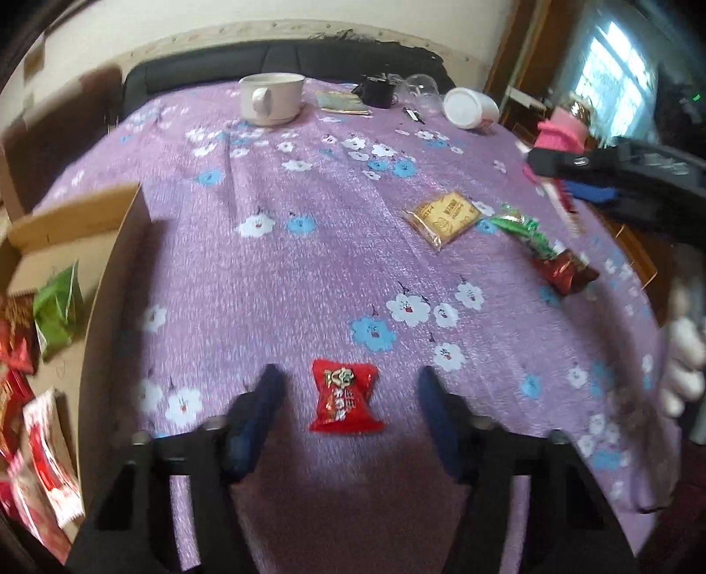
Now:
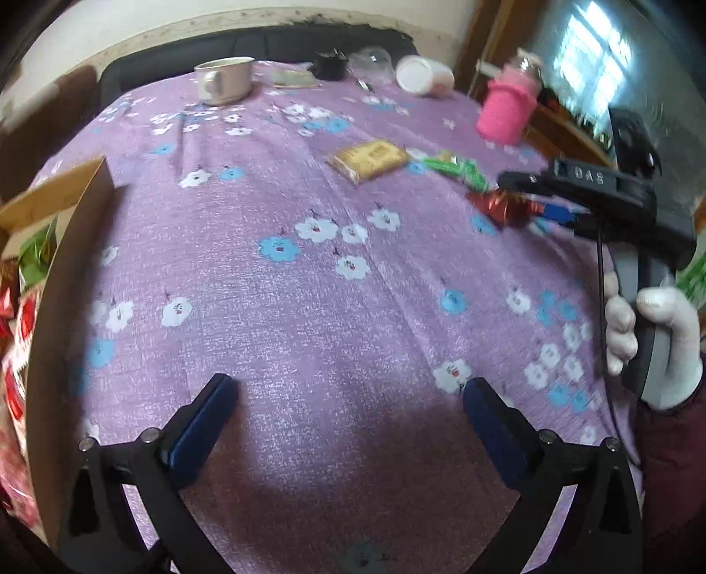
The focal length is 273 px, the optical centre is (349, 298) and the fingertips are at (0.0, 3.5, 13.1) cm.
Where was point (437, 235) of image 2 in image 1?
[514, 312]
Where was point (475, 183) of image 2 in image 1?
[540, 247]
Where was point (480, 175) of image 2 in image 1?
[543, 235]
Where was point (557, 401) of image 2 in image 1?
[598, 464]
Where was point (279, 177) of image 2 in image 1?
[357, 235]
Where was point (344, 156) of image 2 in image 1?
[422, 212]
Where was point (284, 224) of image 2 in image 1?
[374, 301]
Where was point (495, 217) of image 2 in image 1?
[559, 286]
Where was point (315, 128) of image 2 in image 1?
[381, 169]
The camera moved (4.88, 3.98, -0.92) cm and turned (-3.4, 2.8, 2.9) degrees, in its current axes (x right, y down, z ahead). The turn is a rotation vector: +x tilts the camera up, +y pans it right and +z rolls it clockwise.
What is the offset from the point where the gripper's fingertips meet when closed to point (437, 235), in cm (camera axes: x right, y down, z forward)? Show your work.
In image 1: (514, 312)
Lens distortion: too large to triangulate
Depth by eye ≈ 18.9 cm
Right of the camera ≈ 6.4 cm
Down from the camera ≈ -4.6 cm
From the fingertips = (right, down, depth) - fingertips = (6.4, -4.6, 18.9) - (0.0, 3.5, 13.1) = (6.4, -8.1, 5.8) cm
If I closed now, would that point be between the fingertips? no
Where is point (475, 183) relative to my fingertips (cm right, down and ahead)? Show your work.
In image 1: (540, 247)
Lens distortion: too large to triangulate
Depth by eye ≈ 22.3 cm
Right of the camera ≈ 11.9 cm
Down from the camera ≈ -10.9 cm
From the fingertips = (right, down, depth) - fingertips = (11.9, -10.9, 22.3) - (0.0, 3.5, 13.1) = (11.9, -14.4, 9.2) cm
If I closed now, would that point be between the fingertips? no
